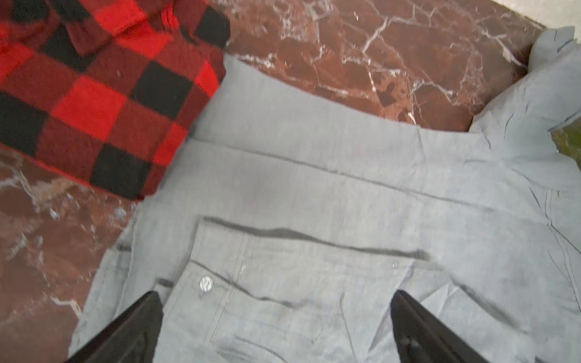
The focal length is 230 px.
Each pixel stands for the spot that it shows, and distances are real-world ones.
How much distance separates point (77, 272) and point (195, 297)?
10.8 cm

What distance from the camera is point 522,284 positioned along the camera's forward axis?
1.057 ft

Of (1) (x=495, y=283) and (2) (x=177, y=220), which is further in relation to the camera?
(1) (x=495, y=283)

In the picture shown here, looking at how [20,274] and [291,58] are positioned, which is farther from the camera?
[291,58]

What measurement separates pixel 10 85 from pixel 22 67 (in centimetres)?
1.5

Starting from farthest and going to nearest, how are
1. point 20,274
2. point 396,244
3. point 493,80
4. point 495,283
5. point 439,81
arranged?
point 493,80 → point 439,81 → point 495,283 → point 396,244 → point 20,274

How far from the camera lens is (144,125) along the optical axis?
0.599 feet

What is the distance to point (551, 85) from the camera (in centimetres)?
38.0

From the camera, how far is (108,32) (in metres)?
0.180

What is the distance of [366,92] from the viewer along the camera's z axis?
0.323m

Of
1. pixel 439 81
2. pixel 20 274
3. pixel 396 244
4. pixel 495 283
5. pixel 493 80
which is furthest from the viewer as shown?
pixel 493 80

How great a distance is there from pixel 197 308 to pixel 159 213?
0.094 metres

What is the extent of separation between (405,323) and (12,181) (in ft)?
1.068

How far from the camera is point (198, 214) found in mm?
236

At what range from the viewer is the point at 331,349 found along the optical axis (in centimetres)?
24.6

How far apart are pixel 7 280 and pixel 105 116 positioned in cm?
16.3

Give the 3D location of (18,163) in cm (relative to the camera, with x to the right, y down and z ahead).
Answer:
(-26.0, -1.6, 20.4)

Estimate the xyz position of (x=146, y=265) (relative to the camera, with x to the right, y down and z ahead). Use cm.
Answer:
(-13.7, 7.4, 21.5)

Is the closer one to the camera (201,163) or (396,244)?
(201,163)

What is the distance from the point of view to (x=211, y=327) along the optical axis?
222mm

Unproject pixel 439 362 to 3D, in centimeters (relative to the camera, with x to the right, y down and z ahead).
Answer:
(4.2, 4.7, 7.0)

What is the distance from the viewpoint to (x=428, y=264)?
275mm

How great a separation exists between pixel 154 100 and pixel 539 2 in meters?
0.688
